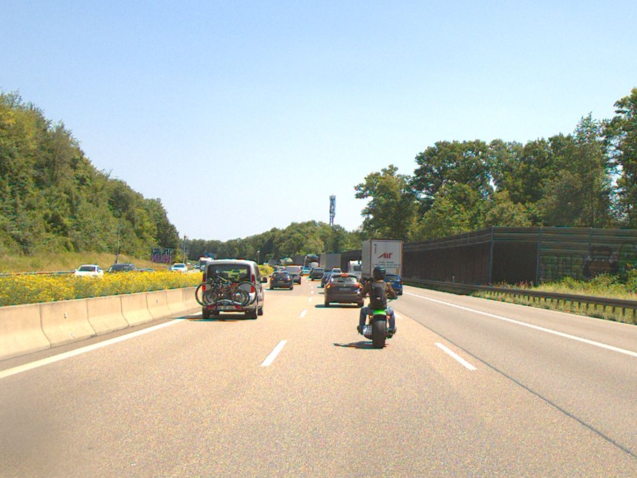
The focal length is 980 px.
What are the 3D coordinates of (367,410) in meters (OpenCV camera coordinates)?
(0.55, 1.85, 11.03)

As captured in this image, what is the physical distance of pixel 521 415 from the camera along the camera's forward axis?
10.8 meters

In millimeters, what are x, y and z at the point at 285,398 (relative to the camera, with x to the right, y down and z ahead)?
(-404, 1895, 12267)

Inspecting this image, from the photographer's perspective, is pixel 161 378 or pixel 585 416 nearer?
pixel 585 416

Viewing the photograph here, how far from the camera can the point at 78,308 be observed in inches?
856

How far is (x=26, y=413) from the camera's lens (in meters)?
10.8

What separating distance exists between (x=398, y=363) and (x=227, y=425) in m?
7.39

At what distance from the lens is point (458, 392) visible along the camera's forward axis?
12.7 m

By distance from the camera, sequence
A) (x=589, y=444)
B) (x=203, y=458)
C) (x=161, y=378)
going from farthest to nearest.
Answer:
(x=161, y=378) > (x=589, y=444) > (x=203, y=458)

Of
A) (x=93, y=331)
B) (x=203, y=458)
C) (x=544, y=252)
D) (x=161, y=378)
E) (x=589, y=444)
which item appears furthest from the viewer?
(x=544, y=252)

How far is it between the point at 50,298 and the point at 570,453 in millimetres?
14071

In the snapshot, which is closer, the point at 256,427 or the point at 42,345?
the point at 256,427

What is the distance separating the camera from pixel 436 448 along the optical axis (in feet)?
28.6

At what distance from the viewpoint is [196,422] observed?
10.2 meters

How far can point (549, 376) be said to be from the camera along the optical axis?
15169 mm

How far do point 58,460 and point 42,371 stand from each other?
737 centimetres

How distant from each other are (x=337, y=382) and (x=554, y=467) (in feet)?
20.6

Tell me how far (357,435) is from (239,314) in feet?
70.5

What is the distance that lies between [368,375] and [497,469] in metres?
7.22

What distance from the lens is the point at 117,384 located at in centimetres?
1360

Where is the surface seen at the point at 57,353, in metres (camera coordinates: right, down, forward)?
(-4.88, 2.05, 18.68)

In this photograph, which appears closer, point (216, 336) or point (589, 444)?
point (589, 444)

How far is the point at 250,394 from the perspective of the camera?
494 inches
